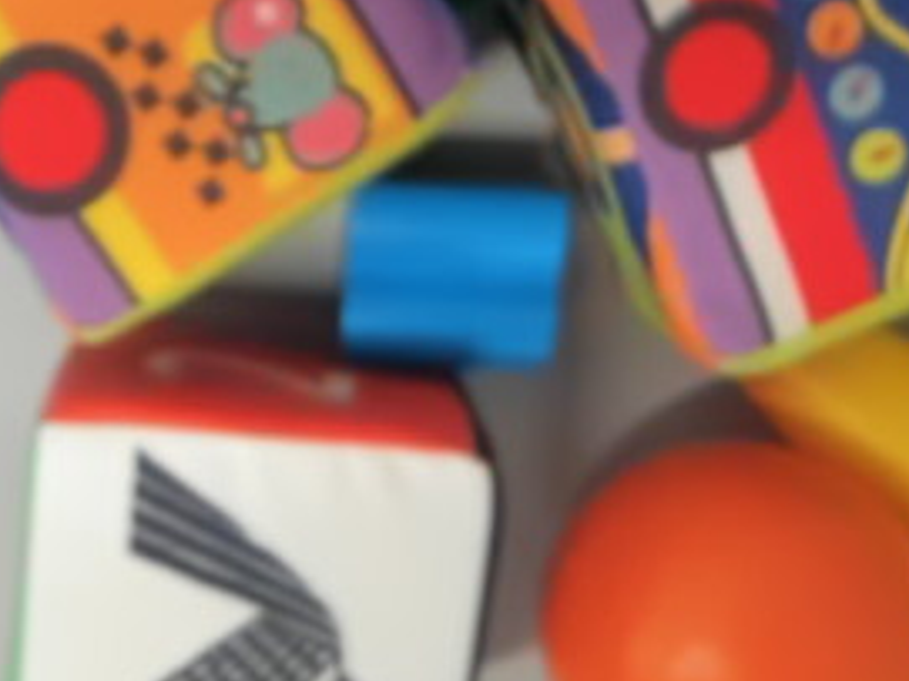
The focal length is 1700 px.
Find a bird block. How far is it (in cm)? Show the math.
Pixel: (256, 568)
Edges: (27, 573), (476, 630)
Apparent size = √((476 − 27)² + (630 − 573)²) = 453 px
Physical size ≈ 7.7 cm
Depth = focal length × physical size ÷ apparent size = 1700 × 7.7 ÷ 453 = 28.9 cm
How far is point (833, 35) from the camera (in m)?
0.259
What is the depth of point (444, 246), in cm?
31.8
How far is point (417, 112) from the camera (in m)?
0.266
